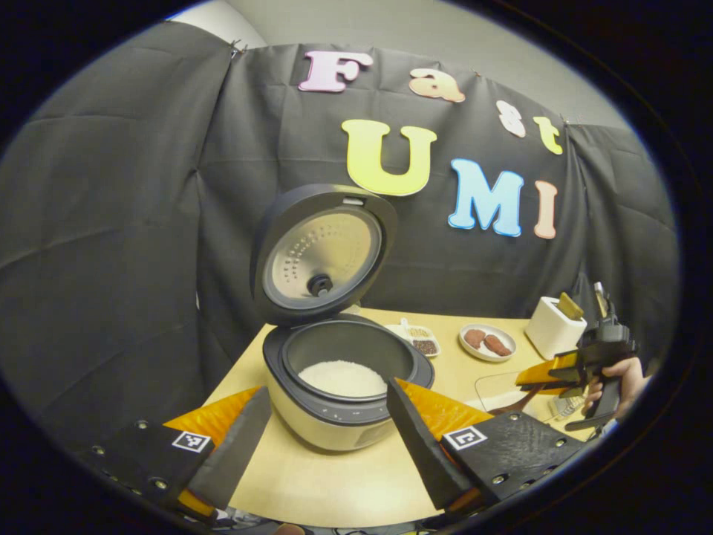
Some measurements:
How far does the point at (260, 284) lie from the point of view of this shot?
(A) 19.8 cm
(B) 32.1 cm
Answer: B
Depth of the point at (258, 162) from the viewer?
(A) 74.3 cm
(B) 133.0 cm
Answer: A
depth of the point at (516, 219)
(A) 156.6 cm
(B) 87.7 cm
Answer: B
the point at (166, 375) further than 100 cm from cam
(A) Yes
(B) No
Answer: B
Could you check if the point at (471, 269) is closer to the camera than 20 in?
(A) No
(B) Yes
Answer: A
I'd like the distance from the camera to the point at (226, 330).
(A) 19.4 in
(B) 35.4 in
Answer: B
